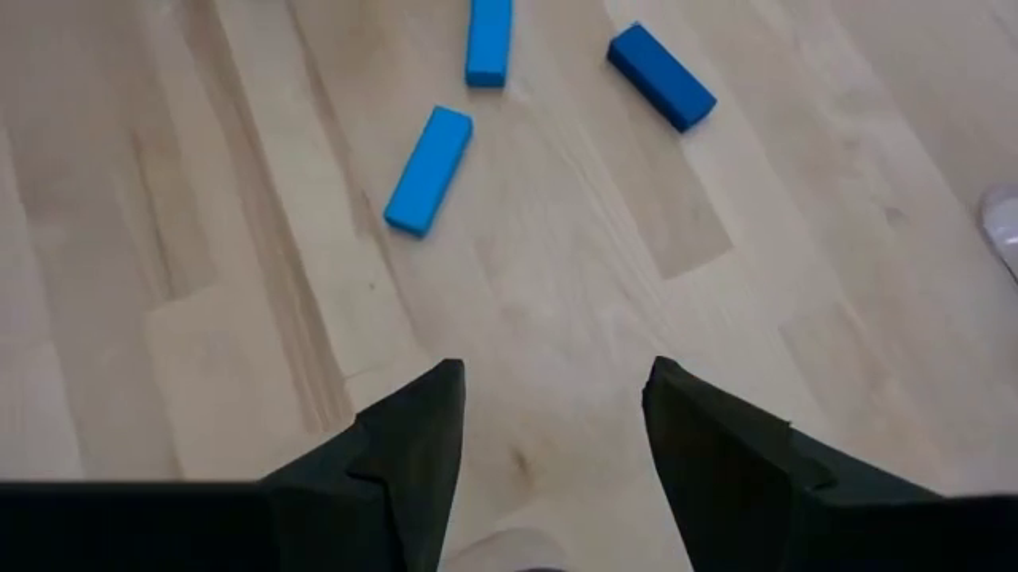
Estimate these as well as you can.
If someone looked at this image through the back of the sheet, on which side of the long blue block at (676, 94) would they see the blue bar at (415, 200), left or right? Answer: right
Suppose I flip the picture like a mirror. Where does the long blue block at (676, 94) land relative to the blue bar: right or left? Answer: left
